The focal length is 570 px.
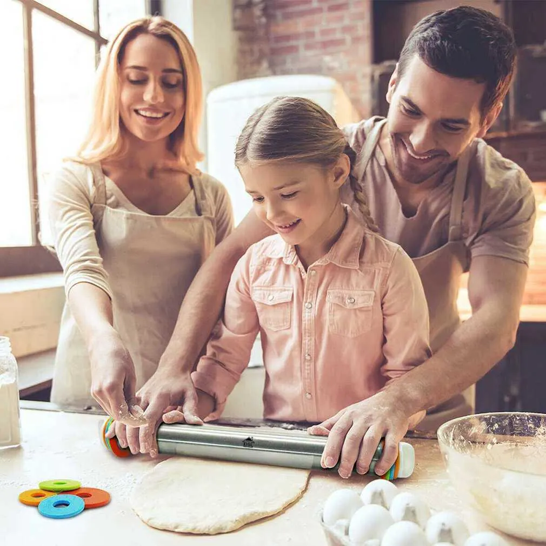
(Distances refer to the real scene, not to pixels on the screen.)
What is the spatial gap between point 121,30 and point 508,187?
0.74 metres

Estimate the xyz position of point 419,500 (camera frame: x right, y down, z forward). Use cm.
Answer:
(14, 21, 54)

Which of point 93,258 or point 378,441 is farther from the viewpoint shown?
point 93,258

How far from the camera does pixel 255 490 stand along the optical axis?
2.27 feet

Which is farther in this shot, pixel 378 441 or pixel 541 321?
pixel 541 321

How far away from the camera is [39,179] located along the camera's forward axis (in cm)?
153

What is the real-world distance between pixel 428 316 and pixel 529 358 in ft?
3.52

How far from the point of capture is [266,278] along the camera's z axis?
36.8 inches

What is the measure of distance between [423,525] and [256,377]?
25.1 inches

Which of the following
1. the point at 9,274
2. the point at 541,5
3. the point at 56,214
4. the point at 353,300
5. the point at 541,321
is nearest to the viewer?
the point at 353,300

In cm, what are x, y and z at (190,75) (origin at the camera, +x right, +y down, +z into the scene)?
(-15, -36, 103)

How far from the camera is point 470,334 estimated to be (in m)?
0.91

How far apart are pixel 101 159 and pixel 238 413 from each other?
0.57m

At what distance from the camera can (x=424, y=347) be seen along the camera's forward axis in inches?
34.5

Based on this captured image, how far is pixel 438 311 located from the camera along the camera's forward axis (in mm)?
1034

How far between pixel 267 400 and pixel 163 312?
276 mm

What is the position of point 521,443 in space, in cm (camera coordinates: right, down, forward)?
(30, 21, 69)

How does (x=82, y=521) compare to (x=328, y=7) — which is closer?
(x=82, y=521)

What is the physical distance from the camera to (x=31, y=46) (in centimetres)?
154

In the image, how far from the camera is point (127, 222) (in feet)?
3.52

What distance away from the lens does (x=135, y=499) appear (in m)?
0.66

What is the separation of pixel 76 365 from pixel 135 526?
65 centimetres

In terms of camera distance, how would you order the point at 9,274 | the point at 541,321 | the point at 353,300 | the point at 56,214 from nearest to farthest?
the point at 353,300 → the point at 56,214 → the point at 9,274 → the point at 541,321
